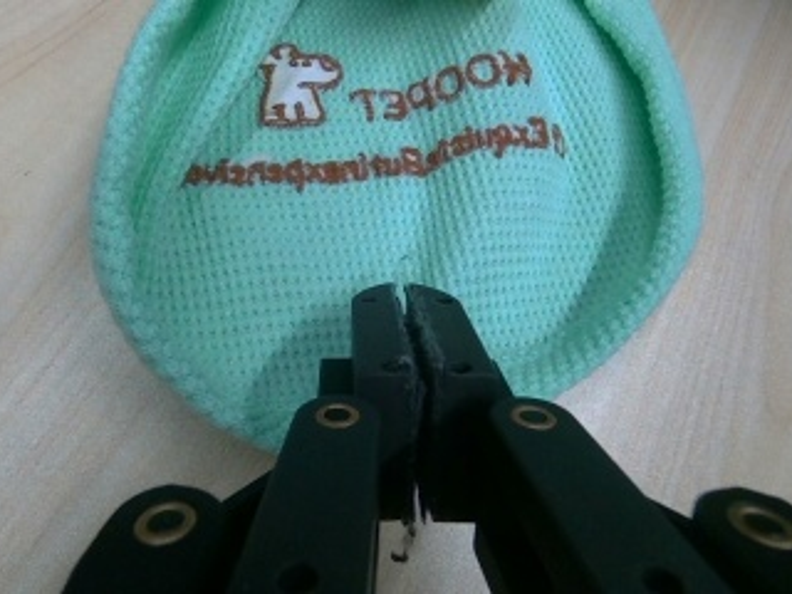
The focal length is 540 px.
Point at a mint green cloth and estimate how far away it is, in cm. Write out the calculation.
Position in the image: (355, 144)
Edges: (92, 223), (696, 223)
Size in pixels = 696 - 92 = 604 px
Real size ~ 12.7 cm
Distance = focal length * real size / size in pixels = 540 * 12.7 / 604 = 11.4 cm
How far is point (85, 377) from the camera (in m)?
0.105
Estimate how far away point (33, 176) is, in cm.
11.6
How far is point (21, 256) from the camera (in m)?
0.110
